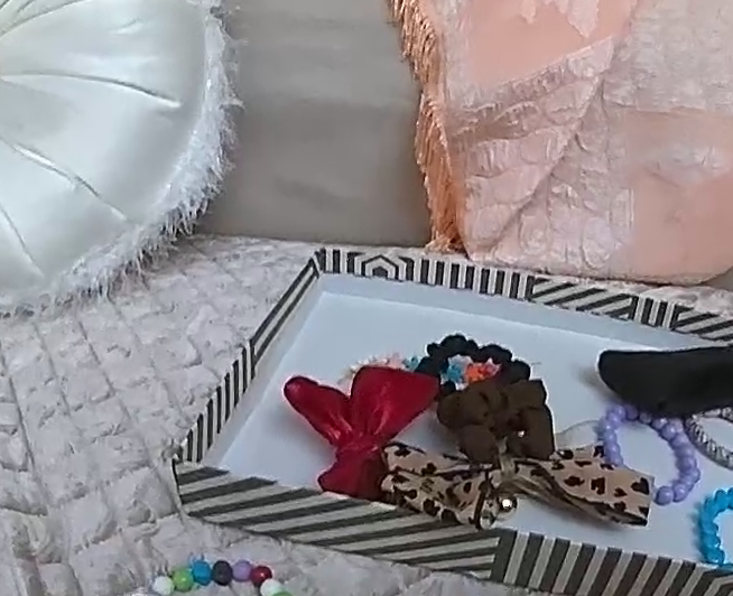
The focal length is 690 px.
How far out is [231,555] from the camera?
11.42 inches

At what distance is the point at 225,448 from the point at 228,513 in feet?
0.170

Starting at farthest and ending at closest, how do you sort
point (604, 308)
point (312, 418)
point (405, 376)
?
point (604, 308) > point (405, 376) > point (312, 418)

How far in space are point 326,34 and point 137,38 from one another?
0.166 metres

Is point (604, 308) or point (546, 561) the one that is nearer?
point (546, 561)

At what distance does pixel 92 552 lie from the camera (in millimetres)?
286

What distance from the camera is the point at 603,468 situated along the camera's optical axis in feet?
1.002

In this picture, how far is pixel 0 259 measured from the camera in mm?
454

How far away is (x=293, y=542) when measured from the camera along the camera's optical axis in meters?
0.298

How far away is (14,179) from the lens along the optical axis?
1.475 feet

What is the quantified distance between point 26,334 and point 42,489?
176 millimetres

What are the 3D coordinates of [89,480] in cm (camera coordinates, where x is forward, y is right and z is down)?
(33.0, -14.5, 9.1)

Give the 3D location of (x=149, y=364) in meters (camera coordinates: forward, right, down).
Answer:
(0.425, -0.138, 0.040)

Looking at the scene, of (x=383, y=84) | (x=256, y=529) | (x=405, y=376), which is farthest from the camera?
(x=383, y=84)

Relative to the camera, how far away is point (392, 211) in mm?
616

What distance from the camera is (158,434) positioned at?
1.196 feet

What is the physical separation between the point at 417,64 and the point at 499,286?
213 mm

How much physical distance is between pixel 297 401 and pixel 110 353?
0.173m

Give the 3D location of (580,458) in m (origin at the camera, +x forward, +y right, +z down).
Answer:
(0.323, 0.106, 0.075)

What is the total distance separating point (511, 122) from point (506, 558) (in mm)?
359

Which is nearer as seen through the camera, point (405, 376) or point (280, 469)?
point (280, 469)

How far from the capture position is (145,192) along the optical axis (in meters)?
0.482

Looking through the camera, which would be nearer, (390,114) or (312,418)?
(312,418)
